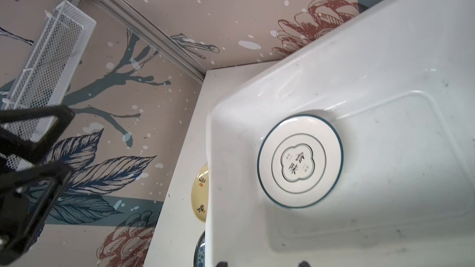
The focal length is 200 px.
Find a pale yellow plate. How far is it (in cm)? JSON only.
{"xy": [199, 197], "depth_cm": 55.3}
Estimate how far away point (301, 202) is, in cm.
38.1
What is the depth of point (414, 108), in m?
0.334
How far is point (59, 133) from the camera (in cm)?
22.8
